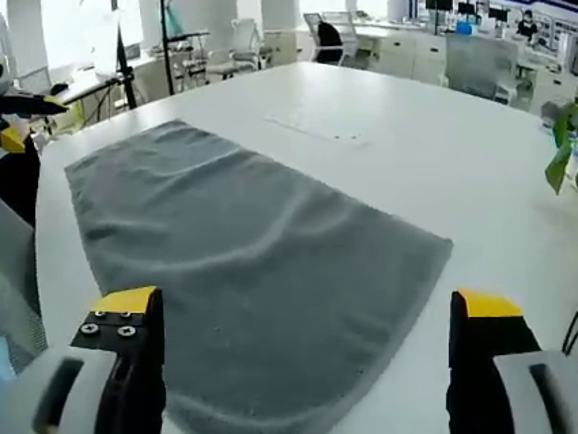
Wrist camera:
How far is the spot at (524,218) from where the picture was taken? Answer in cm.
32.1 cm.
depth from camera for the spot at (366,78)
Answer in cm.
93.6 cm.
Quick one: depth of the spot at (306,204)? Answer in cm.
39.3 cm.
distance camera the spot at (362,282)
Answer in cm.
29.0 cm.
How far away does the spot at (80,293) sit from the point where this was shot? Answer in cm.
28.0 cm.
